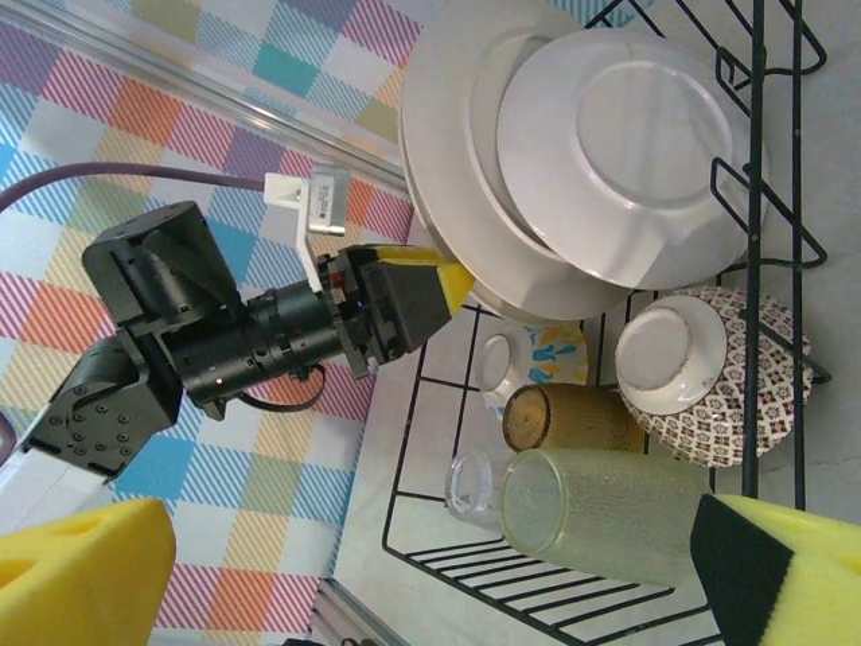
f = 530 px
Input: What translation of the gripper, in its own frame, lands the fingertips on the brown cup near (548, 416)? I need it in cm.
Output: Right: 8.0 centimetres, down: 13.8 centimetres and forward: 22.2 centimetres
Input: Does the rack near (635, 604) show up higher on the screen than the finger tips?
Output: No
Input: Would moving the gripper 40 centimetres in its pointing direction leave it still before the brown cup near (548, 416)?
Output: No
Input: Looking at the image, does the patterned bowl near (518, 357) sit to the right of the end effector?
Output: Yes
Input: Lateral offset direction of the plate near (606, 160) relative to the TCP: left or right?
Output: Right
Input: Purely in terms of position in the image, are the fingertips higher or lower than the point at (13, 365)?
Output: Lower
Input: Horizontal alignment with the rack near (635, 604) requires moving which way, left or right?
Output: Right
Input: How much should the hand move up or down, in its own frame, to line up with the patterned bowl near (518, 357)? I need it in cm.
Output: Down: 14.8 centimetres
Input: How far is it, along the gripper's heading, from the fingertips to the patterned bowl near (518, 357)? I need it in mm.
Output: Approx. 319 millimetres
